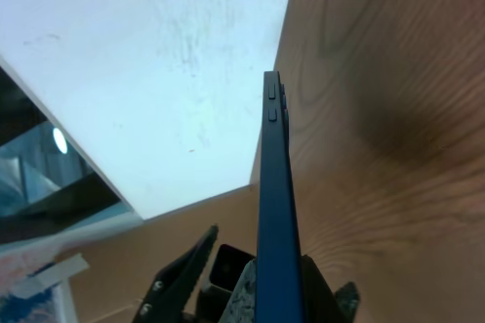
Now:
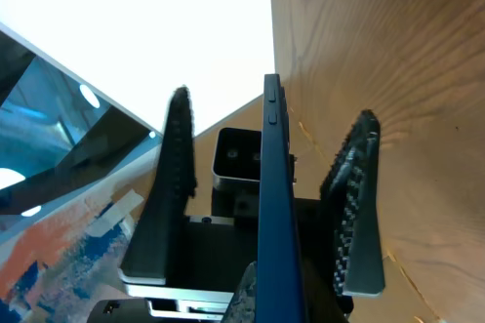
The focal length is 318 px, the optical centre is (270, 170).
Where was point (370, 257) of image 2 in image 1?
moved
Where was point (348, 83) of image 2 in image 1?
[313, 207]
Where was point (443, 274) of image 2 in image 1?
out of view
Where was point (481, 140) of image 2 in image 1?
[409, 287]
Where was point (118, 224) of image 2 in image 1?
[50, 289]
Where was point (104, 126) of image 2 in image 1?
[78, 186]
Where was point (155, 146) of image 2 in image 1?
[120, 215]
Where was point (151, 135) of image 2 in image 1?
[120, 204]
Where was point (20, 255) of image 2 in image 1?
out of view
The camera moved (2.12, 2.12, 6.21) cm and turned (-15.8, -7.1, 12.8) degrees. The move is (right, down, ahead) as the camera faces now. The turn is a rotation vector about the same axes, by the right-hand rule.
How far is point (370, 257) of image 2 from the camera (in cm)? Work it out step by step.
In image 1: it moved, so can't triangulate
Depth: about 12.9 cm
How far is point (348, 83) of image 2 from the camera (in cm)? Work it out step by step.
In image 1: (313, 207)
Lens distortion: small
Without the rotation = (313, 207) rotated by (15.8, 7.1, -12.8) degrees = (352, 104)
Shift in y = 104 - 83 = 21 px
Pixels from centre = 104 - 170 = -66 px
Depth = (focal length * move down - pixels from centre * move ahead) / shift = (318 * 2.12 - (-66) * 6.21) / 21 = (674.16 - (-409.86)) / 21 = 1084.02 / 21 = 51.6 cm
